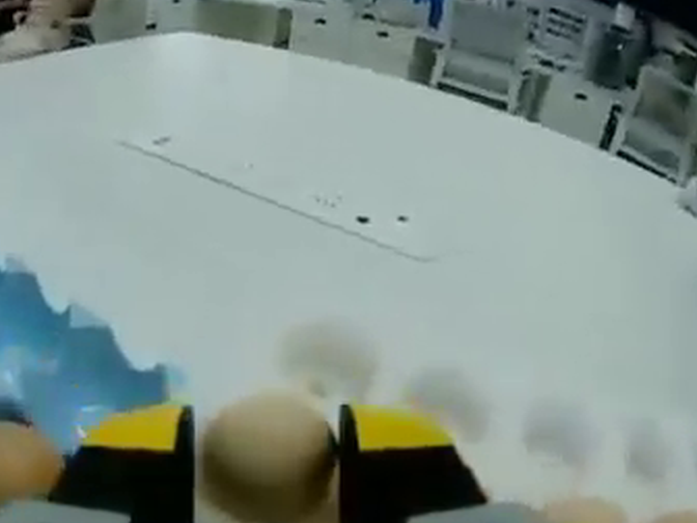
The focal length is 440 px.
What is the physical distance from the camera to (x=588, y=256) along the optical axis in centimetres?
35.4

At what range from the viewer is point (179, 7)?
253.1 centimetres

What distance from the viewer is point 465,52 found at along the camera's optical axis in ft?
6.902

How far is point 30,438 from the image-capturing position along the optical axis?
9.1cm

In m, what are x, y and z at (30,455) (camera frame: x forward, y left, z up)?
(0.086, 0.081, -0.056)

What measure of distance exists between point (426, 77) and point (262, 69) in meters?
1.974

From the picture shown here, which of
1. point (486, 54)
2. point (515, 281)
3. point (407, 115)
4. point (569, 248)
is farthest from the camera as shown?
point (486, 54)

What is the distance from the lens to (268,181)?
0.344 meters

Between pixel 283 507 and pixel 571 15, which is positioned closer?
pixel 283 507

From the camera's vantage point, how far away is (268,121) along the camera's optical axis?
0.461 m

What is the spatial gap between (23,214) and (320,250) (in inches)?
8.14

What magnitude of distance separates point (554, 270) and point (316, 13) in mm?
2483

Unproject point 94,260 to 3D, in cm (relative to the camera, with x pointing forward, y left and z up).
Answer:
(22.2, 14.5, -0.3)

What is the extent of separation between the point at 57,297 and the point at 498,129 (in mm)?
638

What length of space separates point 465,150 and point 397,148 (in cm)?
10.2

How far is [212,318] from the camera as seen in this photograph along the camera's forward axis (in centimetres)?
21.2

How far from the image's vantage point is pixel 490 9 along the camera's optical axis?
1.936 m

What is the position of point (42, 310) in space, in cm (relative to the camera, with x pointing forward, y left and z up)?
(15.3, 12.8, -2.5)

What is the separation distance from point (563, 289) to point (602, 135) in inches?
89.05

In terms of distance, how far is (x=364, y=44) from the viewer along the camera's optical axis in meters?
2.272

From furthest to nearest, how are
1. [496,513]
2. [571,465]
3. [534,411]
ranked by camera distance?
[534,411]
[571,465]
[496,513]

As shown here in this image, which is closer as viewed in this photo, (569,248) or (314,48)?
(569,248)

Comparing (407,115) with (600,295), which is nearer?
(600,295)
